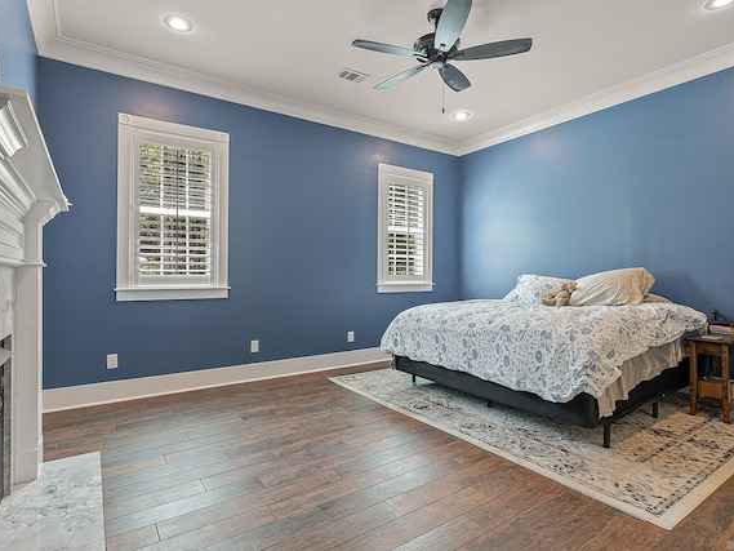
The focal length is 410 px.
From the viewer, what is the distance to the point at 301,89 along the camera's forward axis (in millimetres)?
4020

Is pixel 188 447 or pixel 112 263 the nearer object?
pixel 188 447

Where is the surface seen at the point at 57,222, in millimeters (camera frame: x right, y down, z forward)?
(-2418, -413, 3183)

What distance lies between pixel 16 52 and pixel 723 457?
451cm

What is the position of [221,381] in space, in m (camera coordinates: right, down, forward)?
(-1.38, 1.00, 3.86)

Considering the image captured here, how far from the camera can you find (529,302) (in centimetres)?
407

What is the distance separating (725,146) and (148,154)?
15.9ft

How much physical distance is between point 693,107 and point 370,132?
10.2 feet

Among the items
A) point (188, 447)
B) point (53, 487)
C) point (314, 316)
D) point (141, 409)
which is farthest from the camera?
point (314, 316)

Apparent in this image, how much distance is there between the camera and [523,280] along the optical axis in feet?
14.7

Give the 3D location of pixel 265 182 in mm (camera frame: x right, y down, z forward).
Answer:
(-1029, -938, 4124)

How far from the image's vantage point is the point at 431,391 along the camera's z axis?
3646 millimetres

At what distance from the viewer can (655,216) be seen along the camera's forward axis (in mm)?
3810

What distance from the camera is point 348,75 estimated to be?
12.3ft

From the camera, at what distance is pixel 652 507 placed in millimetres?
1858

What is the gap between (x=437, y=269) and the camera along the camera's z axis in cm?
560

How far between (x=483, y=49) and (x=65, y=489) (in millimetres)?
3490

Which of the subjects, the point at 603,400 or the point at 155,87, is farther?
the point at 155,87

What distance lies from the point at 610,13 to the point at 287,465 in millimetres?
3629

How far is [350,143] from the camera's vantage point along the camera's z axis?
15.6 ft

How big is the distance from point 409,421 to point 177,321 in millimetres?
2220

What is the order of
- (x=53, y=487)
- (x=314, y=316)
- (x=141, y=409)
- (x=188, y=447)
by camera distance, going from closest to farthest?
(x=53, y=487), (x=188, y=447), (x=141, y=409), (x=314, y=316)

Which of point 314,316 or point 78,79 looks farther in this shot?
point 314,316
